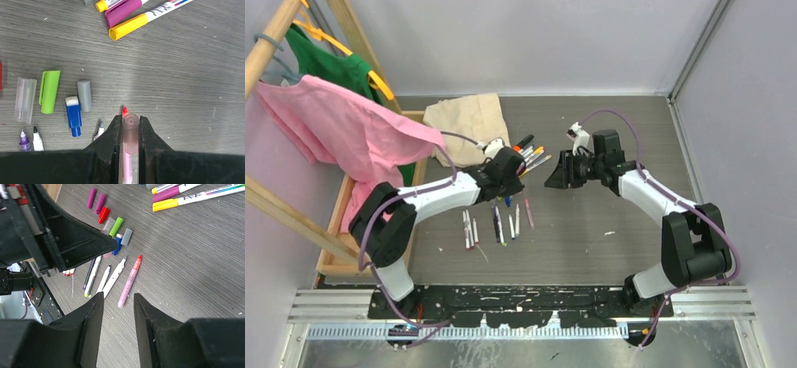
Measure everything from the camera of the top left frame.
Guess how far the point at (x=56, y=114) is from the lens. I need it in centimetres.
18.6 cm.
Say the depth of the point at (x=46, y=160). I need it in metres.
0.034 m.
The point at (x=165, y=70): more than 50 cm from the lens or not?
No.
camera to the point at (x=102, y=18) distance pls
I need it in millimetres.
183 mm.
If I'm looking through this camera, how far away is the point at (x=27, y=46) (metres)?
0.165 m.
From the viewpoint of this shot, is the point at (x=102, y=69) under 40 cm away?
Yes.
